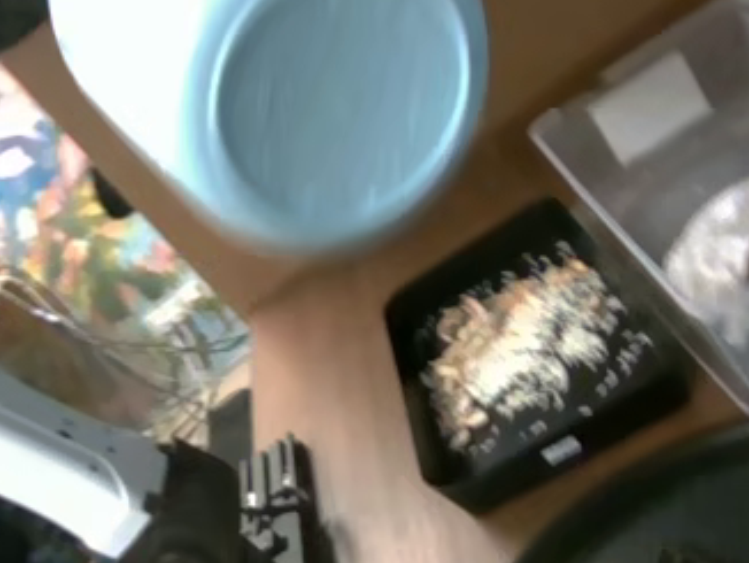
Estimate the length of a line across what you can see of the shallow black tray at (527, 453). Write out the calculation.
True size: about 19.4 cm
Edge pixels: (410, 419), (628, 292)
Size in pixels = sqrt((628 - 410)^2 + (419 - 292)^2) = 252 px
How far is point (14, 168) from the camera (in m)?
2.659
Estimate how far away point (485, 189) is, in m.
0.844
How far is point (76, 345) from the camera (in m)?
2.667
